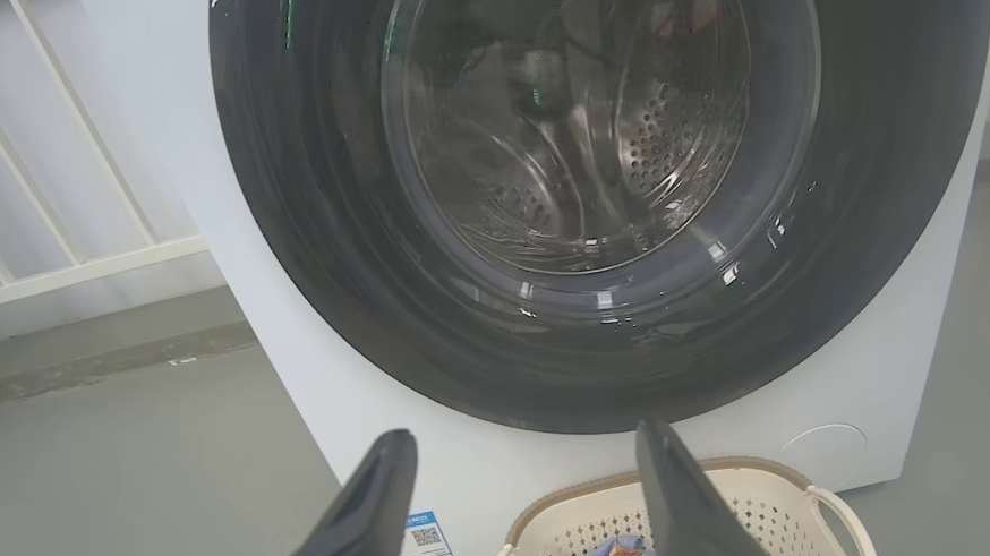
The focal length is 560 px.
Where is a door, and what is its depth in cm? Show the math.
Position in the image: (304, 239)
Opposite edges: (242, 189), (945, 189)
Size in pixels = 945 - 242 = 703 px
True size ≈ 46.2 cm
Distance from the camera = focal length · true size / size in pixels = 560 · 46.2 / 703 = 36.8 cm
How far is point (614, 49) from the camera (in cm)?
39.1
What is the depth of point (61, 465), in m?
0.961
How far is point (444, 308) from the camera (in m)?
0.414
